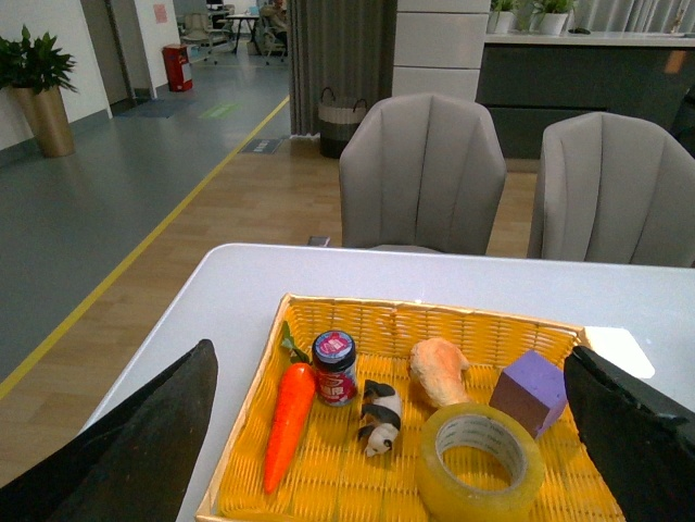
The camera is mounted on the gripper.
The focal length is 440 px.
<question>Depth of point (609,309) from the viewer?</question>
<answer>From the lens, point (609,309) is about 67.0 centimeters away.</answer>
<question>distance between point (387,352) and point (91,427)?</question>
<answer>The segment joining point (387,352) and point (91,427) has a length of 49.7 centimeters.</answer>
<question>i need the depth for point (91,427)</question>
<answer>Measured from the camera, point (91,427) is 7.1 centimeters away.</answer>
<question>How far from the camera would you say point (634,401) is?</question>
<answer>The scene depth at point (634,401) is 7.7 centimeters.</answer>
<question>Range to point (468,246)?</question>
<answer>Point (468,246) sits 104.2 centimeters from the camera.</answer>
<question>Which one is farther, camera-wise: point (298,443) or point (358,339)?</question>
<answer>Depth comparison of point (298,443) and point (358,339): the farther is point (358,339).</answer>
